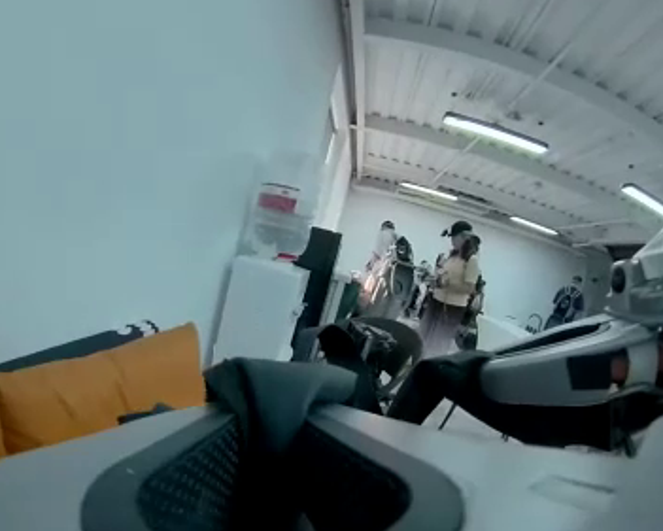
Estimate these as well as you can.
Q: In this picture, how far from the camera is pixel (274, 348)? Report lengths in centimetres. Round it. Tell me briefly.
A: About 112 cm.
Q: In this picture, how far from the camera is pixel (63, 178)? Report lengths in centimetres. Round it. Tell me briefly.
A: About 36 cm.
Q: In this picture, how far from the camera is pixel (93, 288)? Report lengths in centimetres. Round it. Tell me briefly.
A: About 49 cm.
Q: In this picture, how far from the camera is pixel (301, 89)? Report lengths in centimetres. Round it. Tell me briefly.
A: About 153 cm.
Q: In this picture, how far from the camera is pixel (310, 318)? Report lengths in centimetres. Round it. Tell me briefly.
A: About 145 cm.
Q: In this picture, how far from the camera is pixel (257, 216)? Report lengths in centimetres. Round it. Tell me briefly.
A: About 114 cm.
